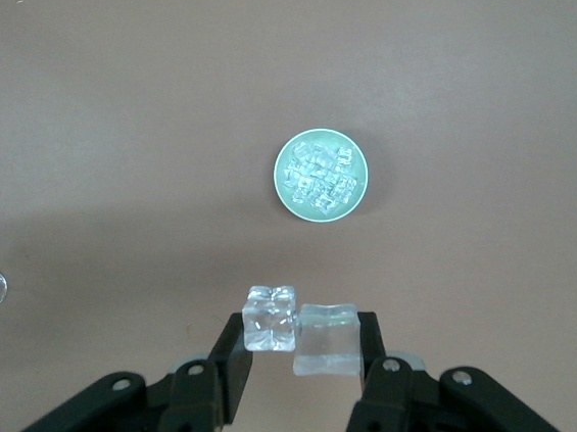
depth check: the ice at (269, 309) vs the bowl, which is farther
Answer: The bowl
Not the length, the width: how wide is the bowl? No need to be exact.
Answer: Approx. 13 centimeters
Let's figure out how wide the ice at (269, 309) is. No need to be exact.
Answer: Approx. 2 centimeters
